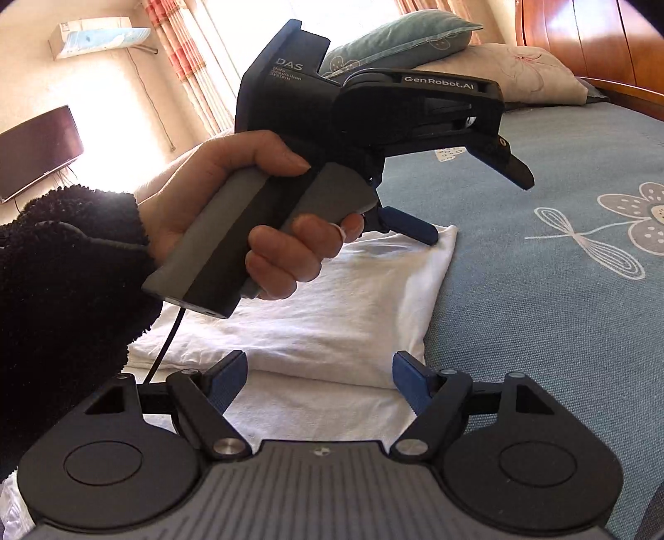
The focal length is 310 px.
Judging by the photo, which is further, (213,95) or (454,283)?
(213,95)

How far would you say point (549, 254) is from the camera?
0.18 meters

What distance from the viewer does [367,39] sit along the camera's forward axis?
66.5 centimetres

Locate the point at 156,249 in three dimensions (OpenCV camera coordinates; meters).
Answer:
(-0.085, -0.018, 0.143)

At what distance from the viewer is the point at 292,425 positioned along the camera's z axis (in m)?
0.16

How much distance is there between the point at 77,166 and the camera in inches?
58.75

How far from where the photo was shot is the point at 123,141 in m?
1.85

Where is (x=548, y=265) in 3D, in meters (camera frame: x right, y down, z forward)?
(0.157, -0.014, 0.173)

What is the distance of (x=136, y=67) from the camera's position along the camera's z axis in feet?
6.15

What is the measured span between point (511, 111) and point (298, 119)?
70.8 cm

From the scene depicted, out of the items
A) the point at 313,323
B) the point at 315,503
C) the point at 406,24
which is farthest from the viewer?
the point at 406,24

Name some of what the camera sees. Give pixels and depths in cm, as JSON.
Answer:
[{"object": "bed", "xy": [540, 311], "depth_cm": 14.9}]

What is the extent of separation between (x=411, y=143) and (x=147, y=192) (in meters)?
1.24

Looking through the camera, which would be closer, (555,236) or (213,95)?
(555,236)

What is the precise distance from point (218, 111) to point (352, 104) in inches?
104.95

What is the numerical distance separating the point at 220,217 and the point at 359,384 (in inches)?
4.36

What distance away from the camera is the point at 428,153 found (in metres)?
0.46

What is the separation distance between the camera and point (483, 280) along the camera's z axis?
0.19m
